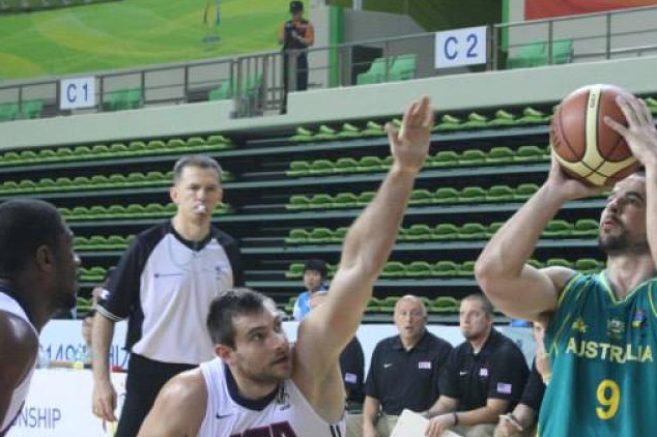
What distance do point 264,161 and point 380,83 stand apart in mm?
1908

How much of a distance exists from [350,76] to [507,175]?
6.83 feet

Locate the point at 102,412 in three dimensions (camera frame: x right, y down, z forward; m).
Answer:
(-0.77, 0.66, 5.29)

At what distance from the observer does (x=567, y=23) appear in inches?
566

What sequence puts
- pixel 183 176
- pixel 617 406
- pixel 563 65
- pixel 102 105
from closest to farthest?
pixel 617 406 → pixel 183 176 → pixel 563 65 → pixel 102 105

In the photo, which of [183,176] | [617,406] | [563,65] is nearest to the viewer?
[617,406]

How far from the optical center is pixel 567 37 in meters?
14.0

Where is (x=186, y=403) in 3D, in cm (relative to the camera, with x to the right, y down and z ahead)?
(-37, 48, 403)

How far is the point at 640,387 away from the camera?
3.70 m

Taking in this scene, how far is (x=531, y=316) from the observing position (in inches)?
151

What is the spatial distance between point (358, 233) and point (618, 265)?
65 cm

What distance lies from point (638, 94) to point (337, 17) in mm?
5614

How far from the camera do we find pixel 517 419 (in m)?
8.15

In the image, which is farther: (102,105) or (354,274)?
(102,105)

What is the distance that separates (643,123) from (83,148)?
48.7 ft

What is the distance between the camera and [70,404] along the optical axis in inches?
417

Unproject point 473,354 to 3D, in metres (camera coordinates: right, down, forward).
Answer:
(0.79, 0.75, 8.67)

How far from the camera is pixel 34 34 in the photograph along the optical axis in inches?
825

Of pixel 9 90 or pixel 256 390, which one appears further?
pixel 9 90

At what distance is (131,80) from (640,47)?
26.0ft

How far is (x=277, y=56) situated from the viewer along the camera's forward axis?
16.0 m

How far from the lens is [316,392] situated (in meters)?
4.04

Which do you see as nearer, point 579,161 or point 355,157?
point 579,161
